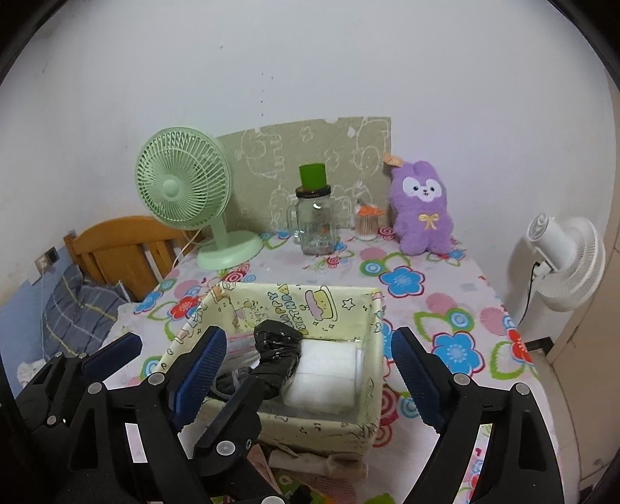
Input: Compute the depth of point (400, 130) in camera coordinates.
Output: 45.8 centimeters
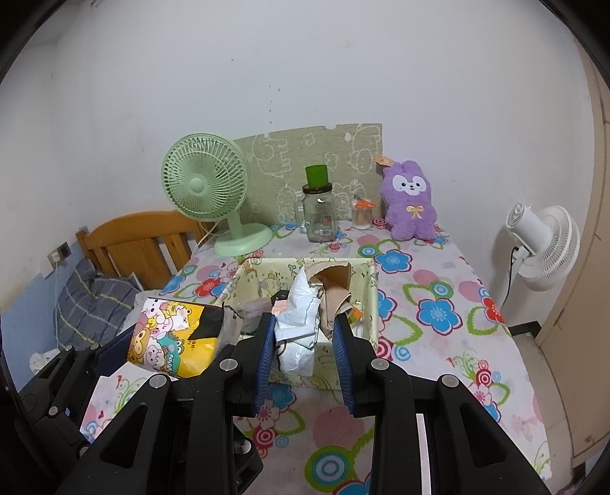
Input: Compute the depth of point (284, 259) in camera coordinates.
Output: 34.3 centimeters
